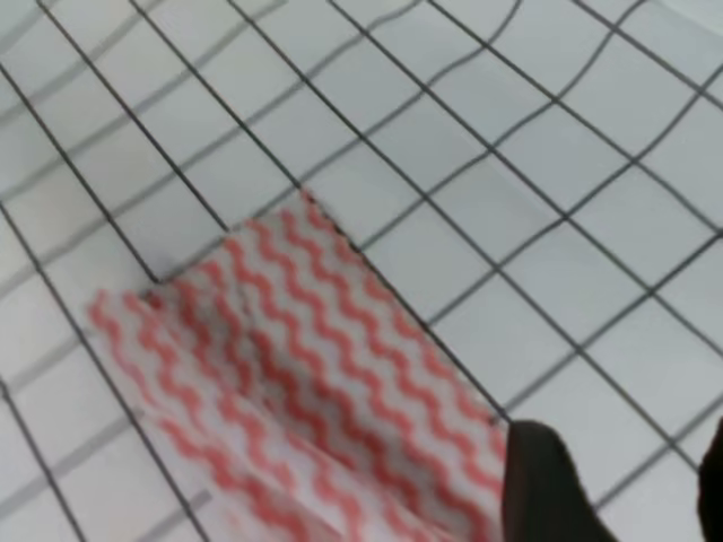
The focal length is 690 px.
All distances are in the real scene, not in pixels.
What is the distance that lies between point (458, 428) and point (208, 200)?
0.151m

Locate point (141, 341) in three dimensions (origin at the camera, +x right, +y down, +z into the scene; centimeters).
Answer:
(-9.1, 2.2, 30.1)

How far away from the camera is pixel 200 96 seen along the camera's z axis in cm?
33.2

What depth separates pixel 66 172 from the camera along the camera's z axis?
1.096 feet

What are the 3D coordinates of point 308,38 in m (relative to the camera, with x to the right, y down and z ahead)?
(-0.019, -0.120, 0.330)

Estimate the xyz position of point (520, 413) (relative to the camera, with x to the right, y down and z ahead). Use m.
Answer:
(0.066, 0.047, 0.265)

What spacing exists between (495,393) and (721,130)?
0.459ft

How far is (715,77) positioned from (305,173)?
0.175 m

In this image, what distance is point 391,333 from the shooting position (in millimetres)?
283

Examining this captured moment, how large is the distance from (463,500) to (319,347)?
0.083m

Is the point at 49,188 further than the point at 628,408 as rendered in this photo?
Yes

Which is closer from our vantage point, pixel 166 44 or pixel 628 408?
pixel 628 408

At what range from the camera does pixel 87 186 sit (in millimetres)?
330

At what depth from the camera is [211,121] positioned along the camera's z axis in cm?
32.7

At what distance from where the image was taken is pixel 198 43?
34.1 cm

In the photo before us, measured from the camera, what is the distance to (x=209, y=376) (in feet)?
0.961

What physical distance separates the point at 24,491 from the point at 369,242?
7.08 inches

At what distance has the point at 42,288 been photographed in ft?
1.043

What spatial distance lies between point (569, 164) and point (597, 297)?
0.190ft

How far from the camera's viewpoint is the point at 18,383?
12.06 inches
